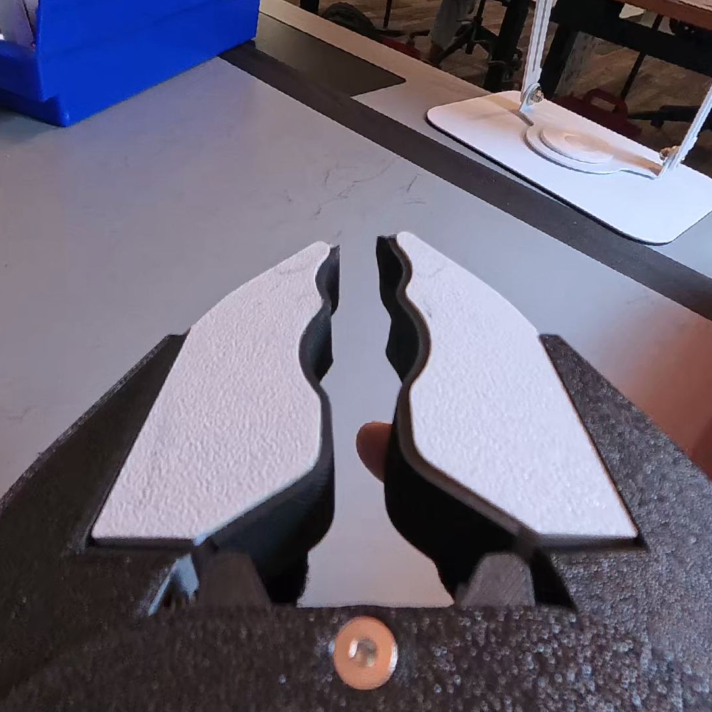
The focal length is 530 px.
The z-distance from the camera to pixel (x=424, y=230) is 12.7 inches.
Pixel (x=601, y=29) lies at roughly 53.4 inches from the camera.
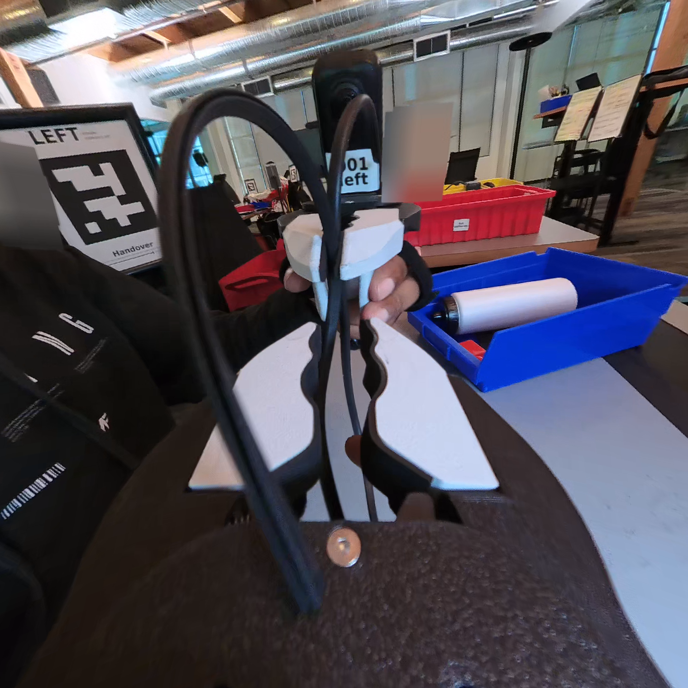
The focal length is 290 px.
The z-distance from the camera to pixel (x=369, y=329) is 4.6 inches.
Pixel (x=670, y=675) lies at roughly 6.7 inches from the camera.
